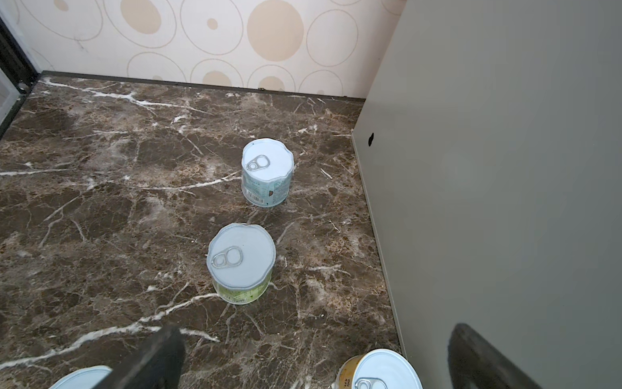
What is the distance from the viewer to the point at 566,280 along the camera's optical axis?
164mm

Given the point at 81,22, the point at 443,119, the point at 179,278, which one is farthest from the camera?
the point at 81,22

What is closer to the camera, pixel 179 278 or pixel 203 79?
pixel 179 278

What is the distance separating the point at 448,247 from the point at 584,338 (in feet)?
0.378

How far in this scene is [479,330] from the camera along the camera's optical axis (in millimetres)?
226

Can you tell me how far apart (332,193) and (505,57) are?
28.8cm

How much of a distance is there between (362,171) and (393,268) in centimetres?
17.2

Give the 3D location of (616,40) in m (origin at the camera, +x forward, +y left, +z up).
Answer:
(0.140, -0.164, 0.077)

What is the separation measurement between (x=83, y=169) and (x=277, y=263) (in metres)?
0.304

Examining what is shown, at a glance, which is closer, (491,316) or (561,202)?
(561,202)

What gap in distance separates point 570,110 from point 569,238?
0.239ft

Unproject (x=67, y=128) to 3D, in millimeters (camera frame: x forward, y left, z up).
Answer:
(415, 376, 95)

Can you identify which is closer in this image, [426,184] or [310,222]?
[426,184]

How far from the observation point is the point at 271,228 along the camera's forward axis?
0.394 metres

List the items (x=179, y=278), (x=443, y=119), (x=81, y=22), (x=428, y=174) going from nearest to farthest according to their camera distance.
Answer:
1. (x=443, y=119)
2. (x=428, y=174)
3. (x=179, y=278)
4. (x=81, y=22)

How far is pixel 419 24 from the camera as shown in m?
0.313

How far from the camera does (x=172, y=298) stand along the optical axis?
32.4cm

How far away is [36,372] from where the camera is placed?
0.268 m

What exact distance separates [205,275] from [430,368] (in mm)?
279

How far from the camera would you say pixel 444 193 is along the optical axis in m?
0.269

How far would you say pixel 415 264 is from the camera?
12.45 inches

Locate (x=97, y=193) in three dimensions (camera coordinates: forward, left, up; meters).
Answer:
(0.372, 0.294, 0.002)

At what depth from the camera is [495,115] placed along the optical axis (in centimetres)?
21.2
